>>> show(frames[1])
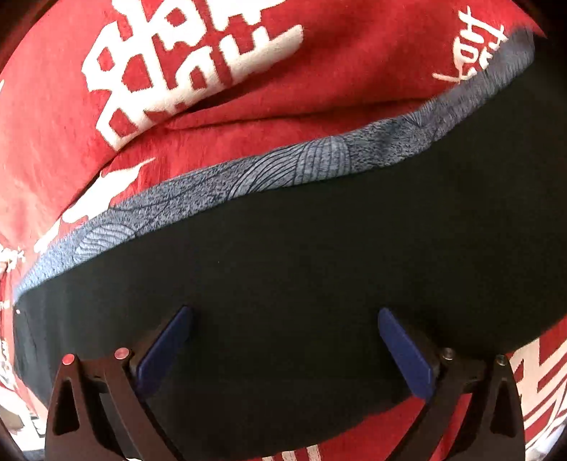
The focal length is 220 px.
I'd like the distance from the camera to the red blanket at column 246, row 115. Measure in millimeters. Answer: 148 millimetres
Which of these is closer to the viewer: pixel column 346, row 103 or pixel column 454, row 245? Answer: pixel column 454, row 245
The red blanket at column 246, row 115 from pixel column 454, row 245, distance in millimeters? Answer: 172 millimetres
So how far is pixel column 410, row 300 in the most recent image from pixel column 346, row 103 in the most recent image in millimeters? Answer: 144 millimetres
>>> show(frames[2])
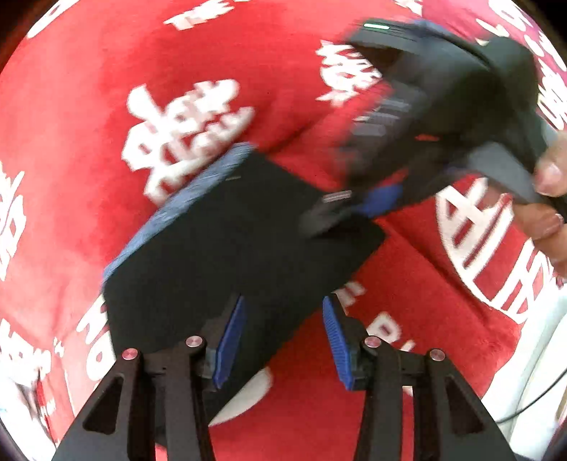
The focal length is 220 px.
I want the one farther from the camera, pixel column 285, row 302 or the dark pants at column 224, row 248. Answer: the dark pants at column 224, row 248
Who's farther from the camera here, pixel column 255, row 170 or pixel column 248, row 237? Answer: pixel column 255, row 170
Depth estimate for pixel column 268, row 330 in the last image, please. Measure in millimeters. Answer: 137 millimetres
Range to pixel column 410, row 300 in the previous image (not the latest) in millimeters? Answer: 107 millimetres
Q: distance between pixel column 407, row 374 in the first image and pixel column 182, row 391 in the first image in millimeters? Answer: 117 millimetres
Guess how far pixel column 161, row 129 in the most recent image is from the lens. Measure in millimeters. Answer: 242 millimetres
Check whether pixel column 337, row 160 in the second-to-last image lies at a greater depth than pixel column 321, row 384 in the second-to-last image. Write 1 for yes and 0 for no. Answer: 1
